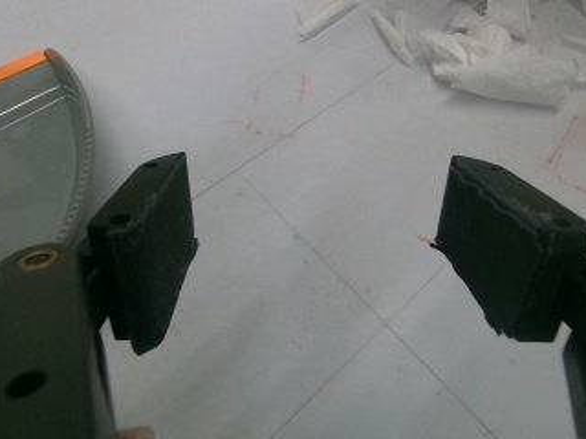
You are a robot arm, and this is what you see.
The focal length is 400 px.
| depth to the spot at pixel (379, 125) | 198 mm. |
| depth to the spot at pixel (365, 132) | 195 mm. |
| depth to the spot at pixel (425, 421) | 137 mm. |
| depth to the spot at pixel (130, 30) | 224 mm. |
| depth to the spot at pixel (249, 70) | 212 mm. |
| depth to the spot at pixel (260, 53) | 218 mm. |
